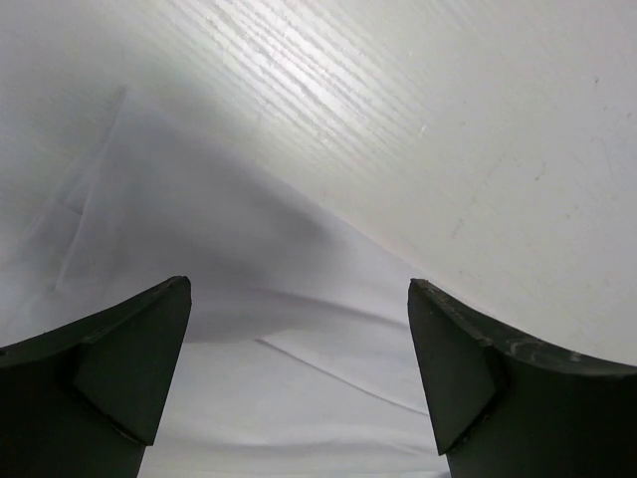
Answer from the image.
The remaining forward travel before the fingers are even with the fabric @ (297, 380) is 8mm.
